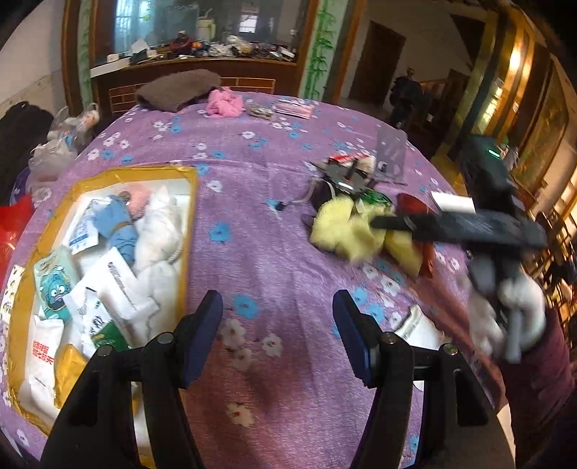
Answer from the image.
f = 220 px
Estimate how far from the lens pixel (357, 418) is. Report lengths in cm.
12.8 centimetres.
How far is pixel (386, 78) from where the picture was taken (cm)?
307.9 centimetres.
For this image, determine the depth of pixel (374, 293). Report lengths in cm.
21.6 centimetres.
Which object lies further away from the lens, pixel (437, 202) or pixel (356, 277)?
Pixel (437, 202).
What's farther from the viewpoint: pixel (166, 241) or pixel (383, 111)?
Pixel (383, 111).
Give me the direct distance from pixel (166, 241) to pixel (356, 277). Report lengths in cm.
18.7 centimetres.
